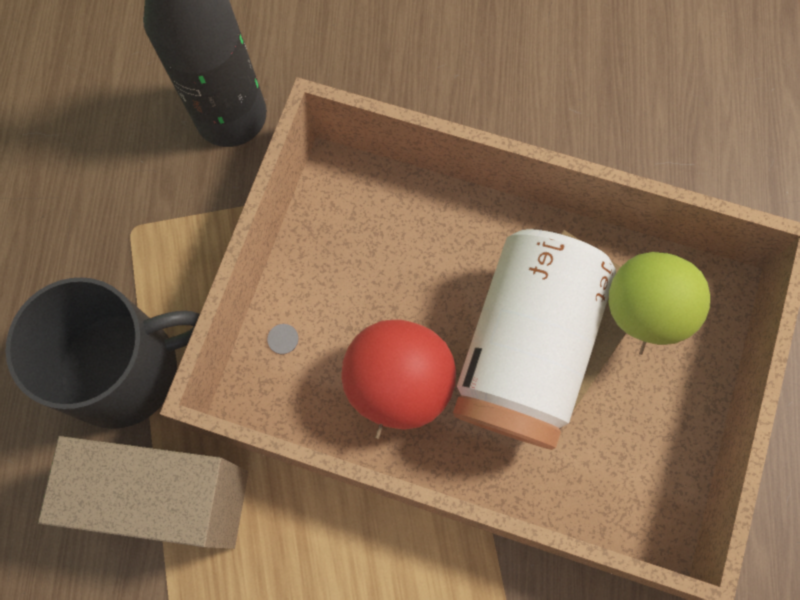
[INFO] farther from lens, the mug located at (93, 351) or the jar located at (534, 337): The mug
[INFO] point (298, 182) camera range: 0.71 m
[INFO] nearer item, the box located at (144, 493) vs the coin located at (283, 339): The box
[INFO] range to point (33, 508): 0.65 m
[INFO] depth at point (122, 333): 0.68 m
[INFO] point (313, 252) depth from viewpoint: 0.70 m
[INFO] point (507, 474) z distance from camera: 0.65 m
